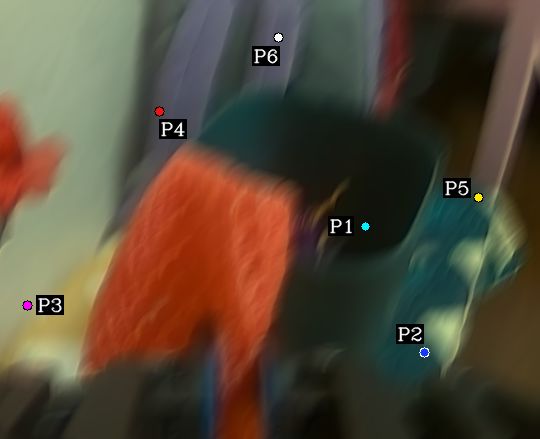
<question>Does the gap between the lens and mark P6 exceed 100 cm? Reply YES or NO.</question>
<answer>NO</answer>
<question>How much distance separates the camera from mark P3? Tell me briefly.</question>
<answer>About 73.0 cm.</answer>
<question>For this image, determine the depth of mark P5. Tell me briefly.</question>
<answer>Around 90.2 cm.</answer>
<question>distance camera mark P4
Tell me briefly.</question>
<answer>Roughly 72.0 cm.</answer>
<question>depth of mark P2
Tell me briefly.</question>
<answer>69.2 cm from the camera.</answer>
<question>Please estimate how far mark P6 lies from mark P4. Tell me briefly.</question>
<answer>Around 17.7 cm.</answer>
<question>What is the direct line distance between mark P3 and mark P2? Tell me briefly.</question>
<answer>Just about 51.9 cm.</answer>
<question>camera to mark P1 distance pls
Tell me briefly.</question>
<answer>It's 64.5 cm away.</answer>
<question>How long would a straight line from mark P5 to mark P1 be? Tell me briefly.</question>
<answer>About 34.9 cm, straight-line.</answer>
